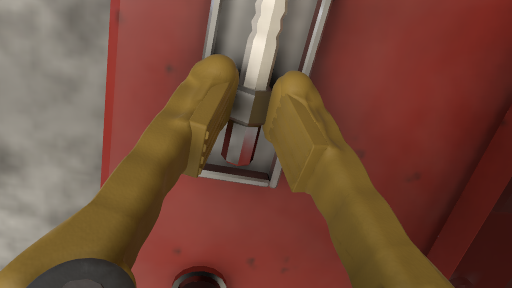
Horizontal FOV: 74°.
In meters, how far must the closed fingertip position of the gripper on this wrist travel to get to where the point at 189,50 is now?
0.03

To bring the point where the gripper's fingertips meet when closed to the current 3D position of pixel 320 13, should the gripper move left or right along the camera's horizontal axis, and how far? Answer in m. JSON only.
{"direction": "right", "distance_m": 0.027}

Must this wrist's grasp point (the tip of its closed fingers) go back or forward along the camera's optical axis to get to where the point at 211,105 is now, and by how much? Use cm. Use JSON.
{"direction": "back", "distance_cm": 3.1}

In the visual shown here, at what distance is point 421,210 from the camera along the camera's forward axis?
0.19 m

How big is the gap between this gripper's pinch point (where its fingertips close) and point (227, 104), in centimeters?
1.5

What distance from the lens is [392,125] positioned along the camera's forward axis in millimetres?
167

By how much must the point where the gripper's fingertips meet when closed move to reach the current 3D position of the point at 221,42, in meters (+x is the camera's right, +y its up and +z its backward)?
(-0.012, 0.023, -0.006)

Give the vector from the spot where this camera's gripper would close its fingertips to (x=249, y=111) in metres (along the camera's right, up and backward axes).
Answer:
(0.000, -0.007, 0.007)

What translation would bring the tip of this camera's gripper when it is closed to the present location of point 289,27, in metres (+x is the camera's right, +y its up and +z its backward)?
(0.016, 0.029, -0.006)

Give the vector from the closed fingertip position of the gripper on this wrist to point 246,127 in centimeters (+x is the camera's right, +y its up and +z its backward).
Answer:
(-0.2, -1.3, 0.2)

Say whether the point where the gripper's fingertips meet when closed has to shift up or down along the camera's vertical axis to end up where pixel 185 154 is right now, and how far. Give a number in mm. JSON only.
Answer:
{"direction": "down", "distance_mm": 22}

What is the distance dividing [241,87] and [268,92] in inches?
0.41

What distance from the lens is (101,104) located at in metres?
0.20

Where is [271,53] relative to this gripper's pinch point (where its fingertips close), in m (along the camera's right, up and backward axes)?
(0.008, 0.014, 0.011)

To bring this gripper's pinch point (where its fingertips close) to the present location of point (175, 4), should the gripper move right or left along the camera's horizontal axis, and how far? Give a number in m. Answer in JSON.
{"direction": "left", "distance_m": 0.030}

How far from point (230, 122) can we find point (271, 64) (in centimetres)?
2.8

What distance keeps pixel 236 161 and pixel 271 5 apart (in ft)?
0.20

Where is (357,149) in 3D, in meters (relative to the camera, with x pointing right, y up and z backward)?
(0.051, -0.003, -0.171)

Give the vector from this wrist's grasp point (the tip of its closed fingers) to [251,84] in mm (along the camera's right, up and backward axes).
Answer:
(0, 3, 8)

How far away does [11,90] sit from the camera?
19.2 cm
